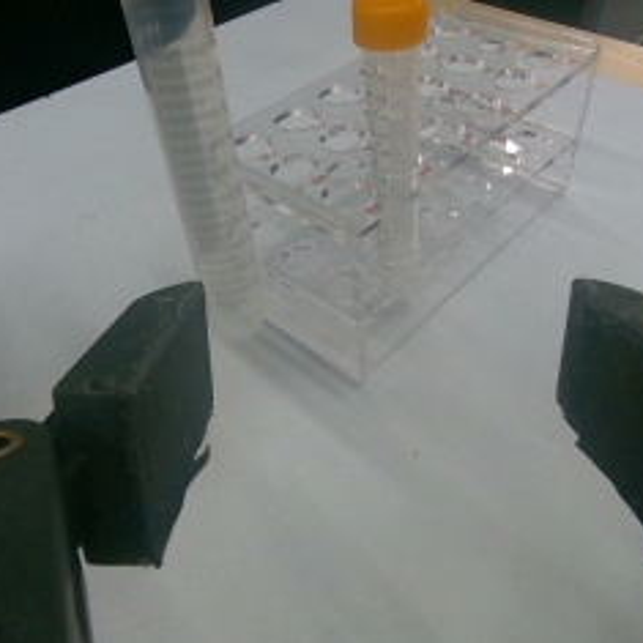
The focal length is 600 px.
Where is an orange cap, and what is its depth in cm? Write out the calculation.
Pixel: (403, 36)
Opposite edges: (354, 25), (425, 25)
Apparent size = 425 - 354 = 71 px
Real size ~ 1.9 cm
Depth = focal length * real size / apparent size = 600 * 1.9 / 71 = 16.1 cm
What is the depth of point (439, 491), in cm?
19.4
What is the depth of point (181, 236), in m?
0.29
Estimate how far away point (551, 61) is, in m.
0.24
